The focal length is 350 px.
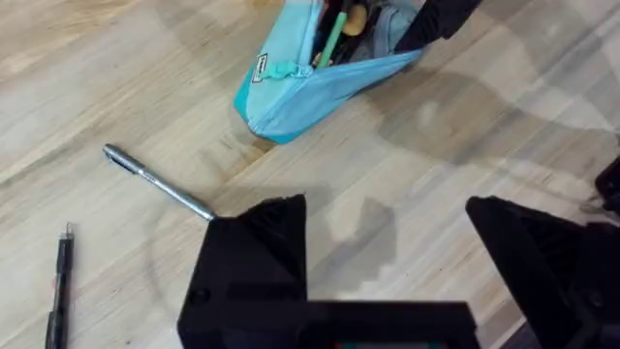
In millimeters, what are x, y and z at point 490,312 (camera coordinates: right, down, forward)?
(225, 165, 433)

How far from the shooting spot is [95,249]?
372 millimetres

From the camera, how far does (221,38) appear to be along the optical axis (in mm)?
418

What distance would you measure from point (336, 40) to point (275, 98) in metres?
0.126

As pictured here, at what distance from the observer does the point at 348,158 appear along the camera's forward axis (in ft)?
1.397

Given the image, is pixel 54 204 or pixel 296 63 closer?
pixel 296 63

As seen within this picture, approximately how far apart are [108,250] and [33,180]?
106mm

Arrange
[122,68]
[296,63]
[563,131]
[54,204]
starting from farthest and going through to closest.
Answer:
[563,131] > [122,68] > [54,204] > [296,63]

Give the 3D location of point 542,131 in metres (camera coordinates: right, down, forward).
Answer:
(0.314, -0.063, 0.472)

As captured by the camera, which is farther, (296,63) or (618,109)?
(618,109)

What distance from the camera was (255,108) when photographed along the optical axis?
359mm

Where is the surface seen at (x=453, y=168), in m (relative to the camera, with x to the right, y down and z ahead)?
(0.185, -0.013, 0.446)

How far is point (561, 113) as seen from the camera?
0.480 m

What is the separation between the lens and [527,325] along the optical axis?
0.439m

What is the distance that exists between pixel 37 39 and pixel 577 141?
2.223 feet

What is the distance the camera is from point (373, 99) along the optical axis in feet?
1.442

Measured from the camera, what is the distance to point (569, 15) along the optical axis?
49.9 centimetres

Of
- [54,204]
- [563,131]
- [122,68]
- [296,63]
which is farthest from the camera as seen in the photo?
[563,131]

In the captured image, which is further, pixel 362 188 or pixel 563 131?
pixel 563 131

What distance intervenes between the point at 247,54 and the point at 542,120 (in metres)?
0.396

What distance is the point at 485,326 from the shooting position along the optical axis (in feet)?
1.412

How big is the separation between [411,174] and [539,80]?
231 millimetres

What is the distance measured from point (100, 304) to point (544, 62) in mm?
626
